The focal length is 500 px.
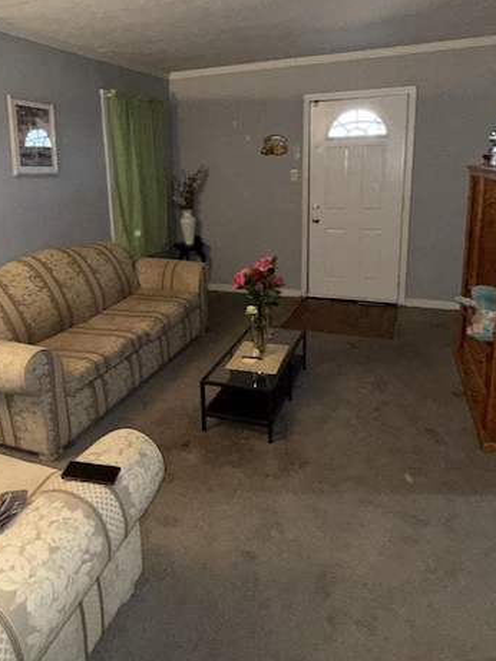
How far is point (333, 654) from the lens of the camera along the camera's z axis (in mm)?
1627

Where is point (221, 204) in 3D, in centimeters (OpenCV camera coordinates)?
(-30, -134, 510)

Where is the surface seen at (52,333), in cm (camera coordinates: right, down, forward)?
(-122, 0, 302)

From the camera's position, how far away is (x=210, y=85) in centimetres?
472

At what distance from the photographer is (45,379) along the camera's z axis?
89.7 inches

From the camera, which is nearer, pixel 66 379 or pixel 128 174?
pixel 66 379

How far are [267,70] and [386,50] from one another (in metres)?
1.06

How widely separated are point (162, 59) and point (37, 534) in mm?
4144

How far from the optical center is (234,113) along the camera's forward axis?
474 cm

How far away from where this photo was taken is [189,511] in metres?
2.20

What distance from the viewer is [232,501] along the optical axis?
2.26m

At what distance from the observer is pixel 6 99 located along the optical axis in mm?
2950

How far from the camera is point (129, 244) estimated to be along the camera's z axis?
4311 millimetres

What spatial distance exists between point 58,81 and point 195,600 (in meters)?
3.38

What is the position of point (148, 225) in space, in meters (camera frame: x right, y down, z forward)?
(-0.95, -1.00, 4.53)

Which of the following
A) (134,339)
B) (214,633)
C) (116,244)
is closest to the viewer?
(214,633)

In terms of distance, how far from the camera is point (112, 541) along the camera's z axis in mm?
1343

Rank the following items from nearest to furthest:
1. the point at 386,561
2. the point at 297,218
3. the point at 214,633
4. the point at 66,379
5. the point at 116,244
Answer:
1. the point at 214,633
2. the point at 386,561
3. the point at 66,379
4. the point at 116,244
5. the point at 297,218

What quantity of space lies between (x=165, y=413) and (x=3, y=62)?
243cm

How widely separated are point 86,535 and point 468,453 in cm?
199

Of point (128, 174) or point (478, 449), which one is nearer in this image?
point (478, 449)

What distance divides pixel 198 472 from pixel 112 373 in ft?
2.67
